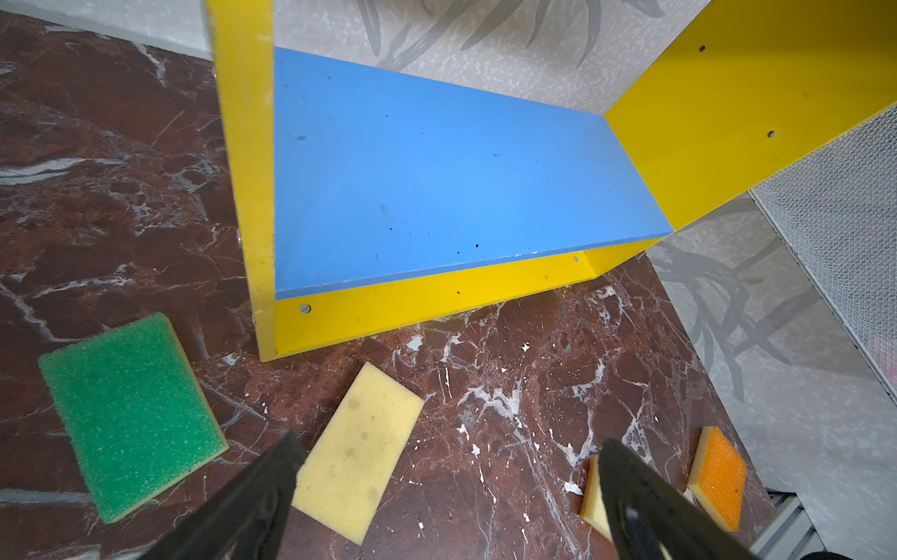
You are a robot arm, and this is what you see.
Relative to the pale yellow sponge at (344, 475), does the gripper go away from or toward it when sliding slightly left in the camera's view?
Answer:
toward
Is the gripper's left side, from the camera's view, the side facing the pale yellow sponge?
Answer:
yes
